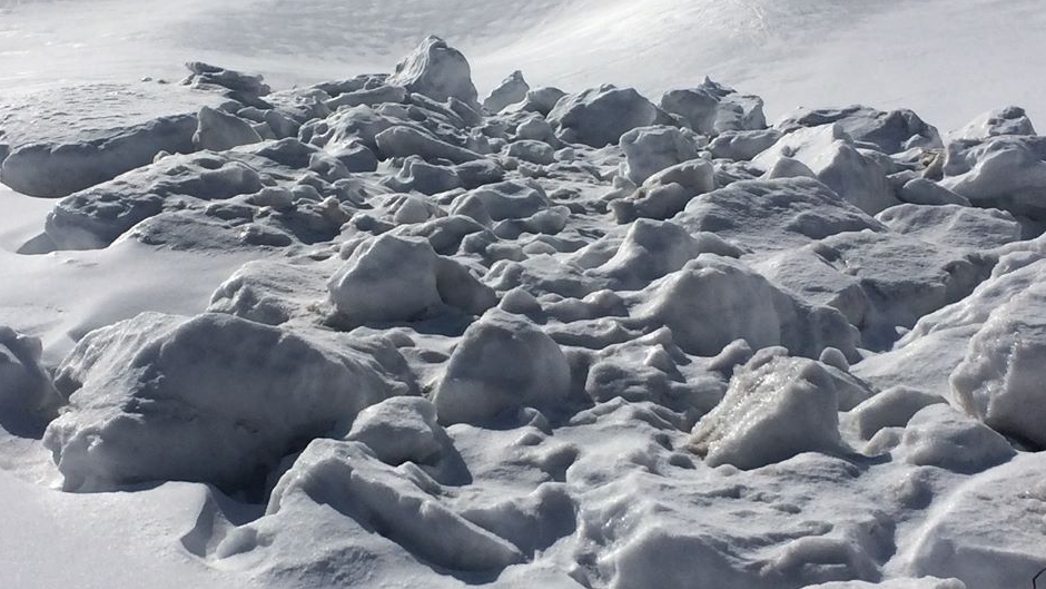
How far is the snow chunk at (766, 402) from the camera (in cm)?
235.0
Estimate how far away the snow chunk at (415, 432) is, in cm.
231.4
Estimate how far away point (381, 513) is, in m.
2.035
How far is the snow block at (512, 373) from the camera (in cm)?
261.5
